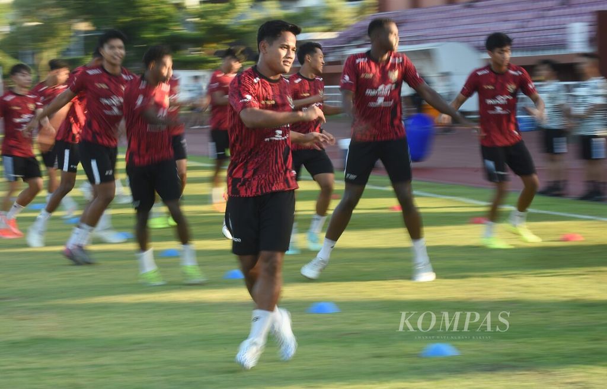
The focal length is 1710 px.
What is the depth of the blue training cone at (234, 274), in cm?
1556.2
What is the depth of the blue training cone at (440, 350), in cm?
1039.8
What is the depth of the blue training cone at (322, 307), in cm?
1279.7
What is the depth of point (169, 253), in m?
18.219
